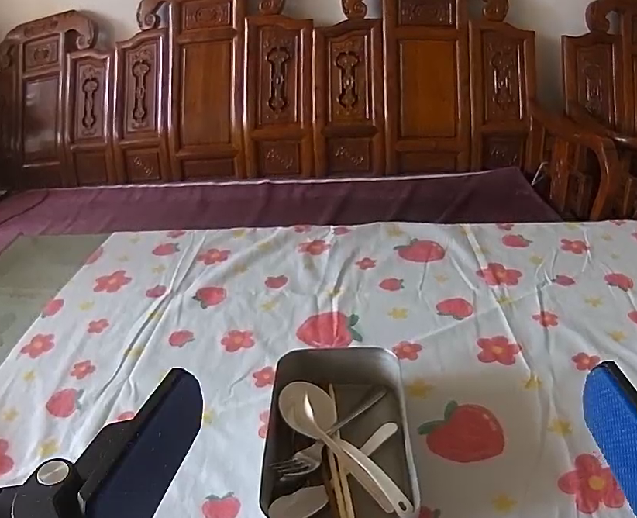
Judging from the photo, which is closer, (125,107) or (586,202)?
(586,202)

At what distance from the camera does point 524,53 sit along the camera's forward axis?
1290mm

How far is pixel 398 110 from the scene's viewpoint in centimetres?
139.1

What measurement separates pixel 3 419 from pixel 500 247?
77.9cm

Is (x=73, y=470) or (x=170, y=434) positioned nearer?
(x=73, y=470)

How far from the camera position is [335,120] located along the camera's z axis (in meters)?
1.42

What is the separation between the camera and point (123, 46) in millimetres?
1442

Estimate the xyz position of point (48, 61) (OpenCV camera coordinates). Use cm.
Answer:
(-104.9, -70.9, 147.8)

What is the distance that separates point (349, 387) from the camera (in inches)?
19.68

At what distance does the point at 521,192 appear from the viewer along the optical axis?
1229mm

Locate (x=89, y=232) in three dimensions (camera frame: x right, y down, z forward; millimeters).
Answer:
(-630, -65, 1197)

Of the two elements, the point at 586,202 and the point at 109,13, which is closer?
the point at 586,202

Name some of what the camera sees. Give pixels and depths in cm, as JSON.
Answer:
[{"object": "metal fork", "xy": [297, 461], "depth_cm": 41.2}, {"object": "grey rectangular metal tin", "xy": [336, 449], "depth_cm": 40.0}]

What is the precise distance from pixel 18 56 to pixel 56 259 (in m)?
1.23

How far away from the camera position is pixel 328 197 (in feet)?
4.22

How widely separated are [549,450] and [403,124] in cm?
117.4

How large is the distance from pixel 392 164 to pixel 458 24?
0.49 meters

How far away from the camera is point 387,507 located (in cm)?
35.7
